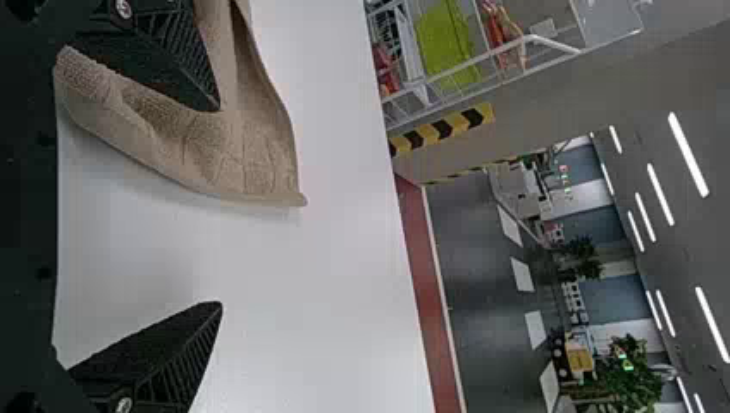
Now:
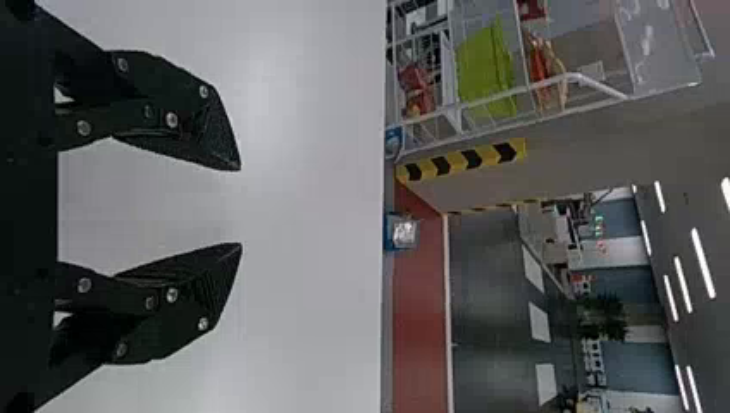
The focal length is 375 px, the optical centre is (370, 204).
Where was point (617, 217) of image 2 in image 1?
[579, 164]
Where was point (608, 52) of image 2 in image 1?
[556, 4]
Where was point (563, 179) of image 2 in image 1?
[530, 136]
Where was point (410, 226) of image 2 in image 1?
hidden
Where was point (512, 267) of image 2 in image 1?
[490, 227]
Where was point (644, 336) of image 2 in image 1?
[617, 270]
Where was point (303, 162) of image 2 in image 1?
[332, 159]
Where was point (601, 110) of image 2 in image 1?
[558, 67]
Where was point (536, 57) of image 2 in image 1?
[492, 23]
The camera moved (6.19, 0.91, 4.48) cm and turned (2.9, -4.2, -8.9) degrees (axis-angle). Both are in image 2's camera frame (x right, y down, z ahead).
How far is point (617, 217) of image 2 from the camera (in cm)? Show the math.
Same point in image 1: (579, 164)
Lens distortion: small
With the camera's turn undone = (579, 164) rotated by (-2.9, 4.2, 8.9) degrees = (618, 218)
Parallax in x = 618 - 617 = 1 px, too small to triangulate
Estimated depth ≈ 1145.0 cm
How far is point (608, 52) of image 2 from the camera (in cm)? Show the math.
Same point in image 1: (556, 4)
Lens distortion: small
With the camera's turn undone = (556, 4) rotated by (-2.9, 4.2, 8.9) degrees = (615, 53)
Parallax in x = 615 - 608 = 7 px, too small to triangulate
Estimated depth ≈ 196.4 cm
